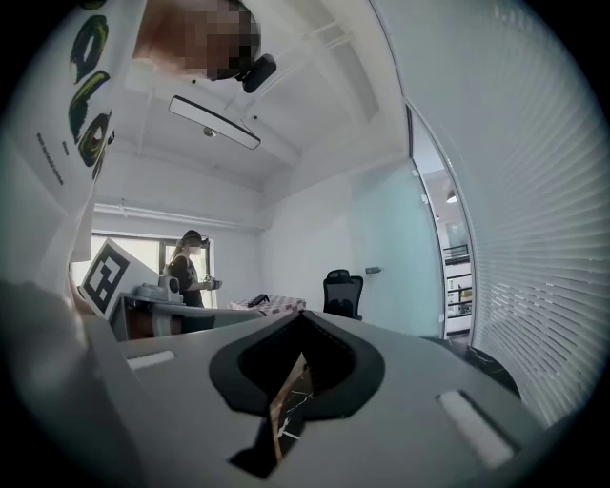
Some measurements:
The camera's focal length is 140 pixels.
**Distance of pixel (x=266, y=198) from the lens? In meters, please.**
I'd say 3.234 meters.

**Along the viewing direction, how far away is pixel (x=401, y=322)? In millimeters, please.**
Approximately 1427 millimeters.

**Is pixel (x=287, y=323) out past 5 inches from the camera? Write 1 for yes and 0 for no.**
0

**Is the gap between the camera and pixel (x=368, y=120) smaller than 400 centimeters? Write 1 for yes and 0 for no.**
1

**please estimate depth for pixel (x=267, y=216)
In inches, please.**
The camera is 123.1 inches from pixel (x=267, y=216).

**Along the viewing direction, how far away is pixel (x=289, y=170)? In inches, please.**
Pixel (x=289, y=170) sits about 114.8 inches away.

